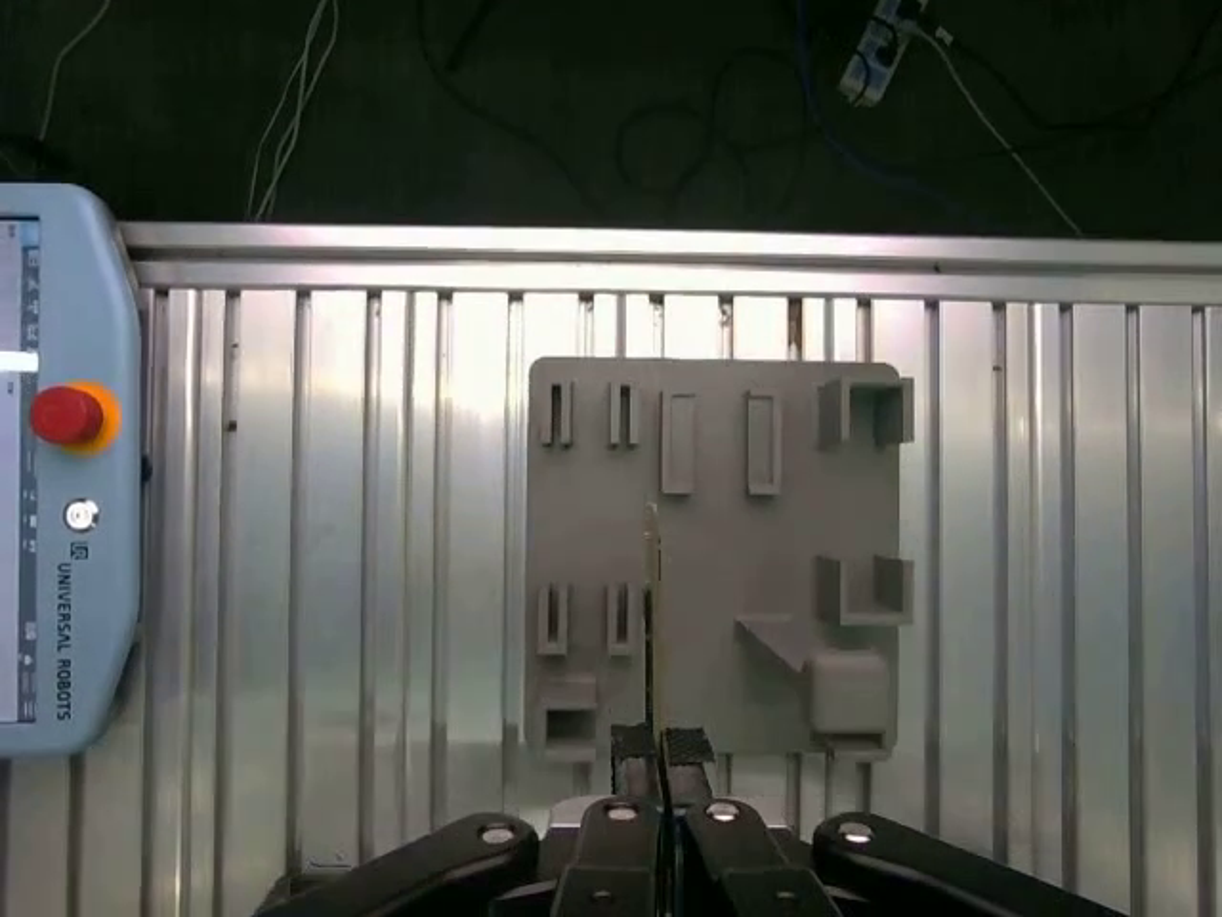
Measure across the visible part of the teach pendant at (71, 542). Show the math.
Real span ≈ 29.2 cm
Opposite edges: (71, 186), (71, 751)
Span in the image = 751 - 186 = 565 px
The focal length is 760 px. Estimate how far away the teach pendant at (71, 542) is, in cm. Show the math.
Depth = focal length * real span / span in the image = 760 * 29.2 / 565 = 39.3 cm
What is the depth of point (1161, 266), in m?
0.44
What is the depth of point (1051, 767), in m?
0.43
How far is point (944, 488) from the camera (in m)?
0.43
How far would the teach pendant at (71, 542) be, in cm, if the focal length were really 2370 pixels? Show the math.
Depth = focal length * real span / span in the image = 2370 * 29.2 / 565 = 122.5 cm
